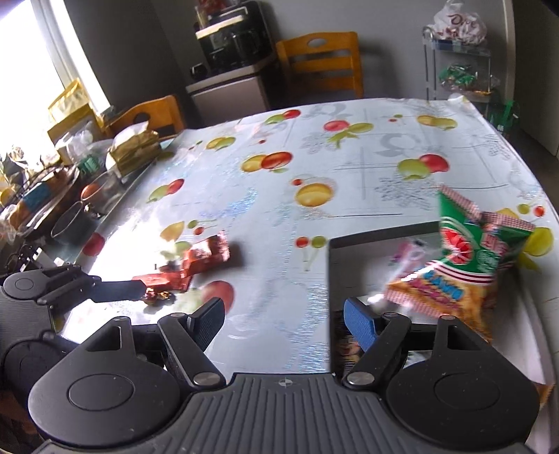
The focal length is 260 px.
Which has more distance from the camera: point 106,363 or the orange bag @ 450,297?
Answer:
The orange bag @ 450,297
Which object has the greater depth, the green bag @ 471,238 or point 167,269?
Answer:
Point 167,269
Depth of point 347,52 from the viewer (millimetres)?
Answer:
1070 mm
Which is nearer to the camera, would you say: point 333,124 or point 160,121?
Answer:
Point 333,124
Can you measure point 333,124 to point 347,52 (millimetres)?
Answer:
939 mm
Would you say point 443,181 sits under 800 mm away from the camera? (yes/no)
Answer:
Yes
